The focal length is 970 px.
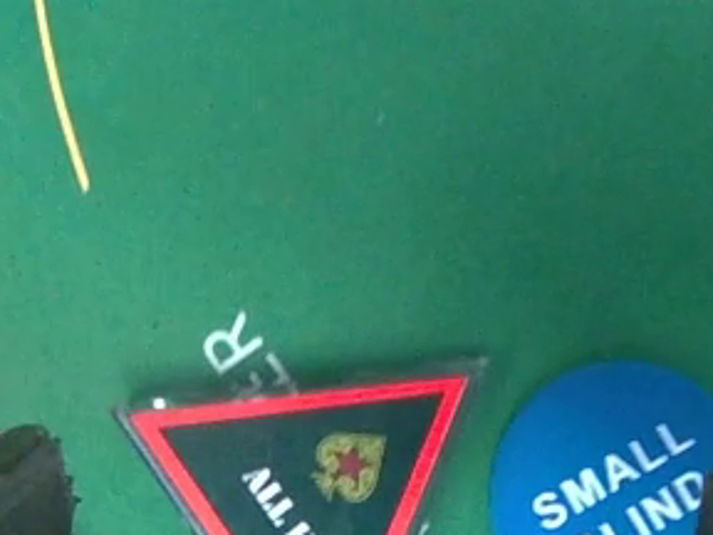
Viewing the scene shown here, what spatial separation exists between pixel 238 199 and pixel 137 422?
0.045 metres

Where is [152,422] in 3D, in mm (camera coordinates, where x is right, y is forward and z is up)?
(-37, 181, -27)

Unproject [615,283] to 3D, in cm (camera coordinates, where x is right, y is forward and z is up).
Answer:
(4.9, 18.3, -0.3)

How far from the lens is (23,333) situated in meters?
0.193

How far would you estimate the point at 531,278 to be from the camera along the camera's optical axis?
18.5 cm

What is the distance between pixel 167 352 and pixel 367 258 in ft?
0.139

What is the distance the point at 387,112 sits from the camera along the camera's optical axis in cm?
18.8

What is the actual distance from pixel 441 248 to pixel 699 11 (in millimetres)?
69

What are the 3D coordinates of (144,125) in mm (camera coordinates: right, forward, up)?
(-42, 192, 28)

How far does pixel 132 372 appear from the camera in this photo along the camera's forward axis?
191 mm

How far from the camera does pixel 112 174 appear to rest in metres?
0.193

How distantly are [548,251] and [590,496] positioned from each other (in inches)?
1.76

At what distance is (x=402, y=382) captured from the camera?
0.178 meters

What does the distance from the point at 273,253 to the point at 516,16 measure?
2.62 inches

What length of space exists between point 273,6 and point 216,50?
0.048 ft

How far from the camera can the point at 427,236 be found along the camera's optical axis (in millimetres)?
187

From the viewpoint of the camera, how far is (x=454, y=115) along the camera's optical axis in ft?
0.614

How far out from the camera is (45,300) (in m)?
0.193
